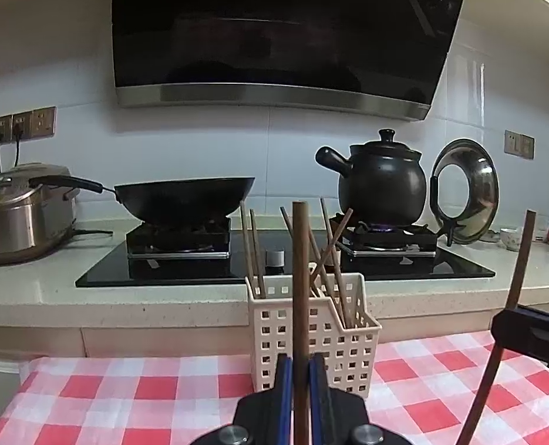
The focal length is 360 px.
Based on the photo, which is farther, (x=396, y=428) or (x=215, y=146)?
(x=215, y=146)

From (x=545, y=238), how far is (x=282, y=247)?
1.071 m

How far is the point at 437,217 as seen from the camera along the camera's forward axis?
1.030 m

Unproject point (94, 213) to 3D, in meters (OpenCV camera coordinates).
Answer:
(-0.558, -0.043, 1.029)

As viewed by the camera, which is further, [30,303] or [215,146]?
[215,146]

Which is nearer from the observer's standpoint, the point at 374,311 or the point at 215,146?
the point at 374,311

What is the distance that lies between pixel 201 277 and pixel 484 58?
127.1 cm

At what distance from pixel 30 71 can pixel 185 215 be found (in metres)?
0.836

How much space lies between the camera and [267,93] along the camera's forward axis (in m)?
0.952

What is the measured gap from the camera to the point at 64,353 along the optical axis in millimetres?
492

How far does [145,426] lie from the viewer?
1.137 feet

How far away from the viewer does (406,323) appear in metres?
0.554

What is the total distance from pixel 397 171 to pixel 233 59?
502mm

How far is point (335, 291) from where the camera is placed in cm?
44.9

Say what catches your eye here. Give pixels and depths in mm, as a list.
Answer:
- white slotted utensil basket (344, 342): 381 mm
- black clay pot (382, 178): 755 mm
- rice cooker (15, 213): 648 mm
- brown wooden chopstick (300, 301): 133 mm
- counter (9, 295): 483 mm
- wok (185, 196): 658 mm

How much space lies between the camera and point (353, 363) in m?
0.394

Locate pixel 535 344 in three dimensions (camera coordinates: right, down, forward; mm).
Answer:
(109, 47, 117)

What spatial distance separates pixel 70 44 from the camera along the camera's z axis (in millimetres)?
926
